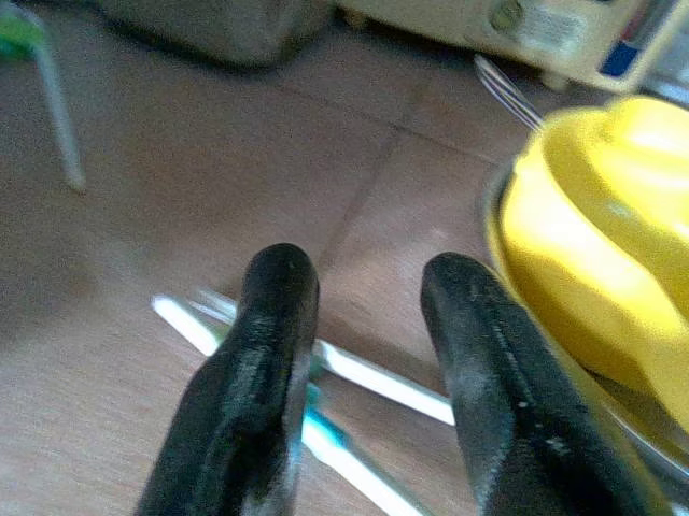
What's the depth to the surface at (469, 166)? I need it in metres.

0.231

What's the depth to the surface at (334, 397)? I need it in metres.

0.130

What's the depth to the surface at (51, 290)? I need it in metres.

0.136

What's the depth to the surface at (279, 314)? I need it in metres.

0.073

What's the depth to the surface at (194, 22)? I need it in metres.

0.216

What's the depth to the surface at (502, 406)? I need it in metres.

0.062

